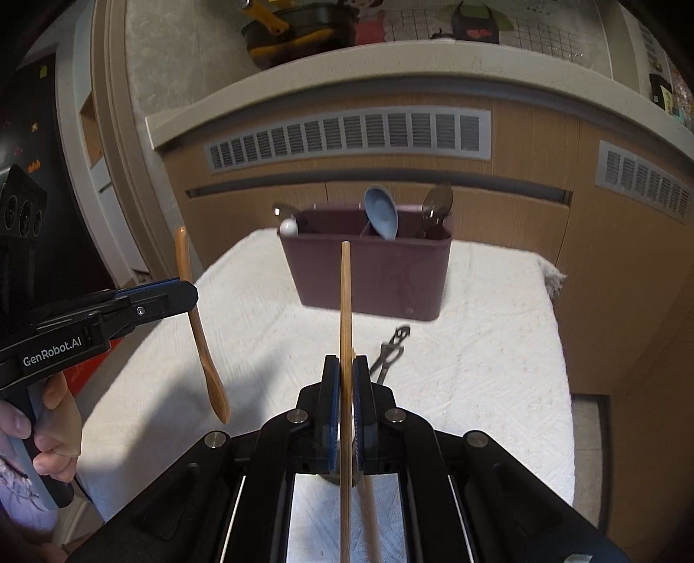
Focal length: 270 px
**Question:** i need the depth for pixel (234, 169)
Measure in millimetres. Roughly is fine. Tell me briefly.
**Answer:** Looks like 515 millimetres.

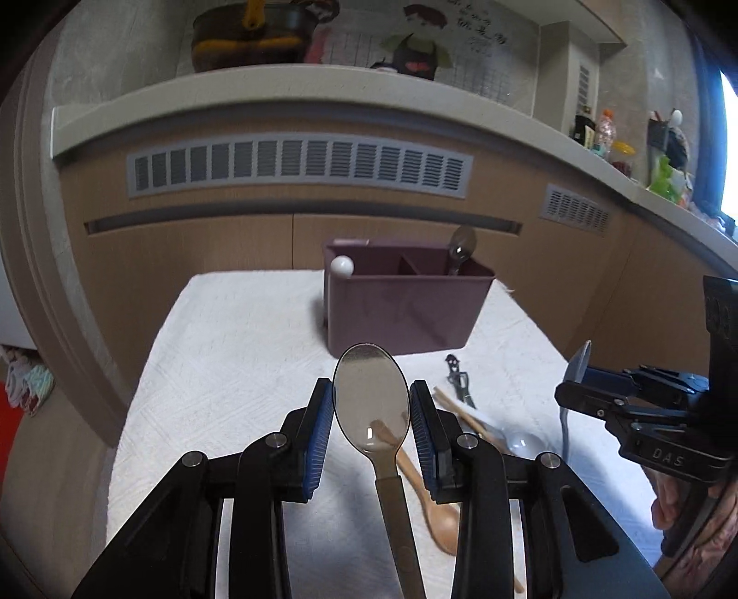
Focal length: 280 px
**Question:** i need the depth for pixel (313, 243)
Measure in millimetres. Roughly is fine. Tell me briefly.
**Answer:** Looks like 460 millimetres.

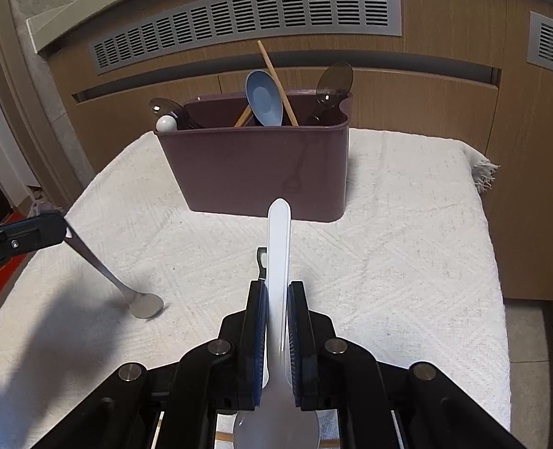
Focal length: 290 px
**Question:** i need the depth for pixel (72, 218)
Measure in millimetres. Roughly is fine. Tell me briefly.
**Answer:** Looks like 356 millimetres.

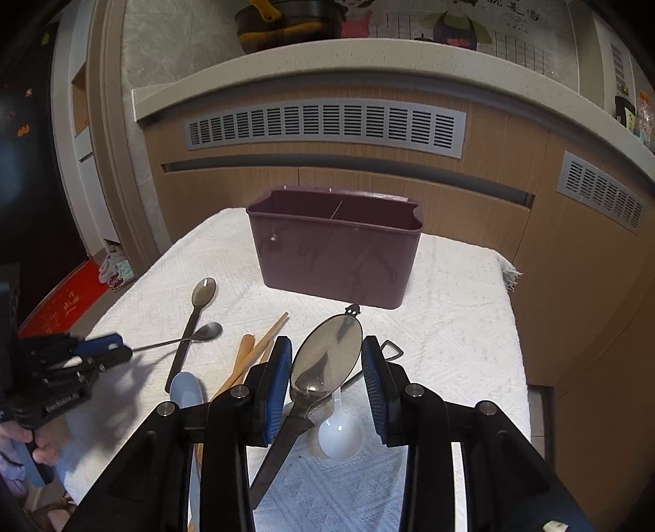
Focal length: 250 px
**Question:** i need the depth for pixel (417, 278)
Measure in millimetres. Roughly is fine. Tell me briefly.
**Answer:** Looks like 331 millimetres.

